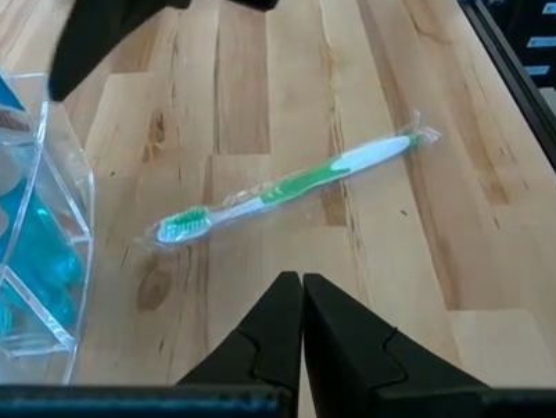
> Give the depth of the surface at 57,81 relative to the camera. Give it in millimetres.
Around 150 mm.
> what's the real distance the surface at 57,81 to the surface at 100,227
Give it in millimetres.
~140 mm
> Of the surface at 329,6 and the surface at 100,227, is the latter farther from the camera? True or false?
false
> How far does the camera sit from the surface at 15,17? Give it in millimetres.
That's 438 mm.
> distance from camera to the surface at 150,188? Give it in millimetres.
293 mm from the camera.
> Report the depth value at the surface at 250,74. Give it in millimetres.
Maybe 372 mm.
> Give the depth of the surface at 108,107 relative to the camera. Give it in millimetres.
Close to 348 mm.
